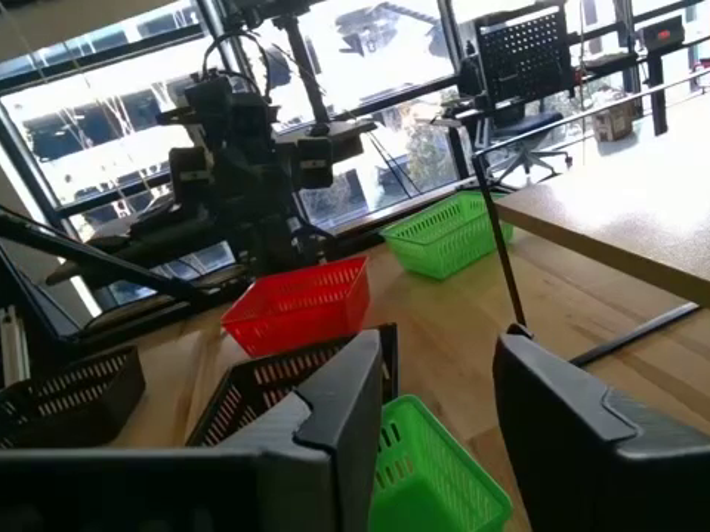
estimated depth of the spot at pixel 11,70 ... 297.9 centimeters
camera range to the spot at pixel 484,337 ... 44.5 centimeters
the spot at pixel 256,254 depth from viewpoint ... 74.6 centimeters
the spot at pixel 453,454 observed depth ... 25.4 centimeters
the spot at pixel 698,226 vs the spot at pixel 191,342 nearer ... the spot at pixel 698,226
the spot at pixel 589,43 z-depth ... 263.8 centimeters
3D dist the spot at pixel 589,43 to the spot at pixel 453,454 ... 304.1 centimeters
